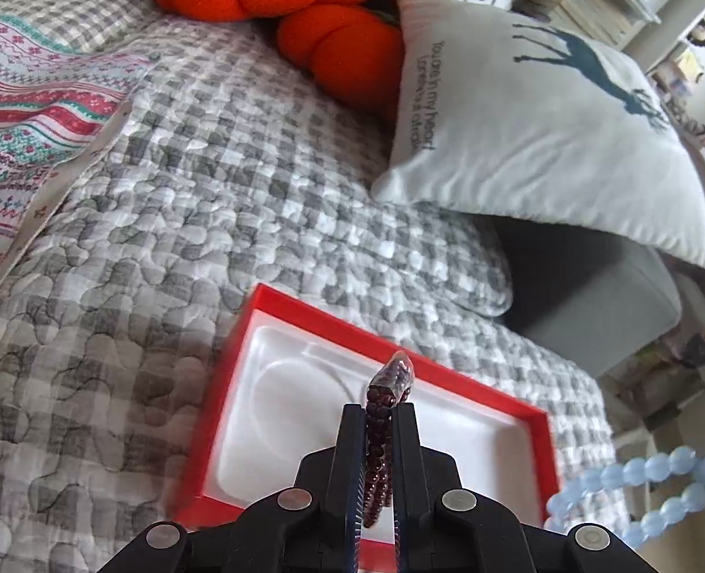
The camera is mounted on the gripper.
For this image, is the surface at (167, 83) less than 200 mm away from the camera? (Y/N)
N
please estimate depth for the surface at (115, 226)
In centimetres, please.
~22.2 cm
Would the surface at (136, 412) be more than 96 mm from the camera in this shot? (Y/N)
Y
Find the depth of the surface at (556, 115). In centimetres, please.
~36.8 cm
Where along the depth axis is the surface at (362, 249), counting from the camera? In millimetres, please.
~366 mm
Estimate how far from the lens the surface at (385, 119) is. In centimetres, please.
~54.3 cm
